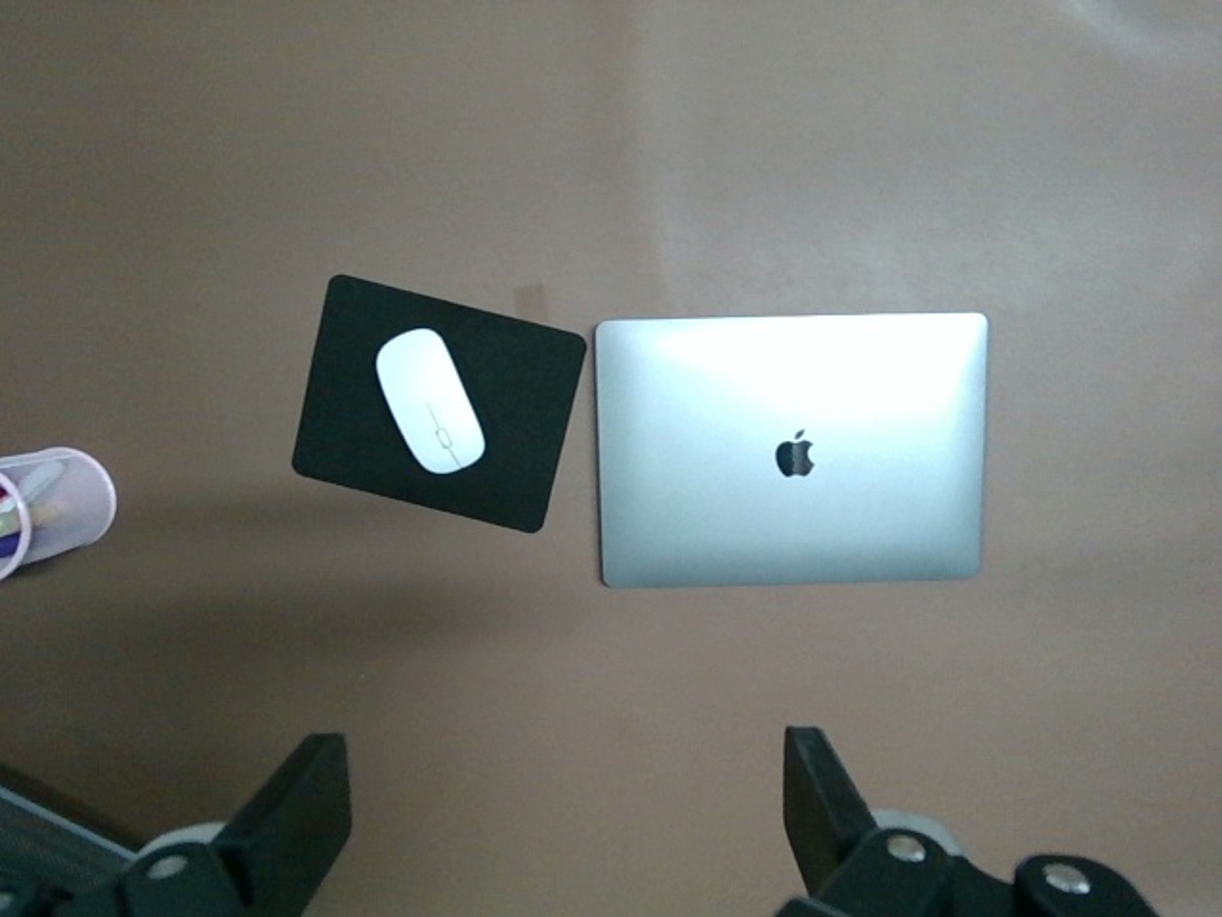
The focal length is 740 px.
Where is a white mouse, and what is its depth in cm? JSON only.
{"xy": [422, 386], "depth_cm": 56.0}
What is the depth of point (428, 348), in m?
0.56
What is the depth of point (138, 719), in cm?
61.4
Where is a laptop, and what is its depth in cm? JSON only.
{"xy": [778, 449], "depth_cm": 58.2}
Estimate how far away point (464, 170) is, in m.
0.56
